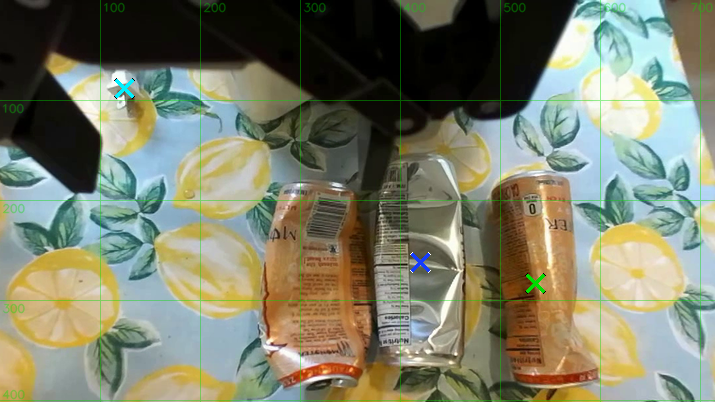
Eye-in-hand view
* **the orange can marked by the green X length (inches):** 6
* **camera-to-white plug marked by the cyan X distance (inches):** 15
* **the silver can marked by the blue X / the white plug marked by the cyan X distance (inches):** 11
